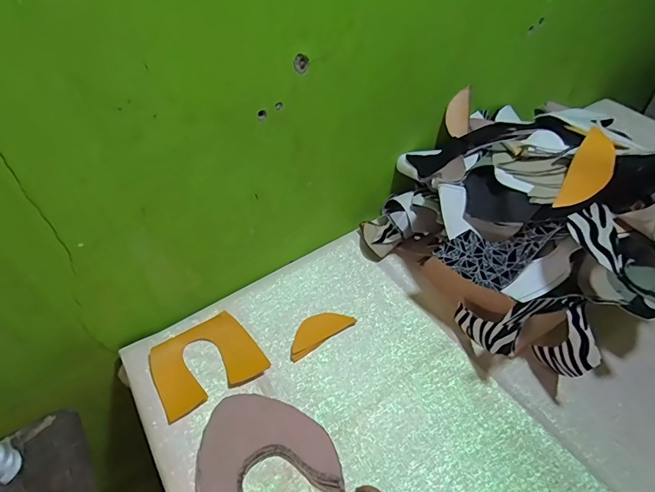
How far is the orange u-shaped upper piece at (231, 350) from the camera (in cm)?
60.4
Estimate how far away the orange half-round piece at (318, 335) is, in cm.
64.5
